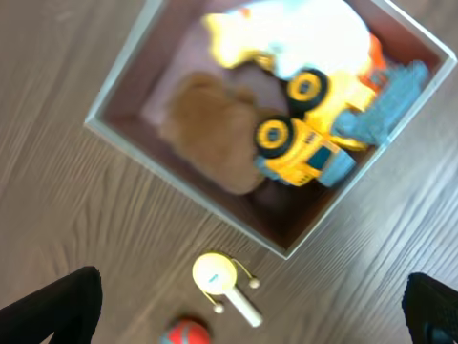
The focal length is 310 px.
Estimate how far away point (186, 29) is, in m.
0.282
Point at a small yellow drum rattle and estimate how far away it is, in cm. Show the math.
Pixel: (216, 272)
Endpoints: (197, 258), (262, 319)
Span in the image = sqrt((262 - 197)^2 + (319 - 258)^2) = 89 px
Actual span ≈ 10.5 cm
Depth = focal length * actual span / span in the image = 310 * 10.5 / 89 = 36.6 cm
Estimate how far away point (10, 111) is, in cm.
32.9
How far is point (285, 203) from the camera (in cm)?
33.0
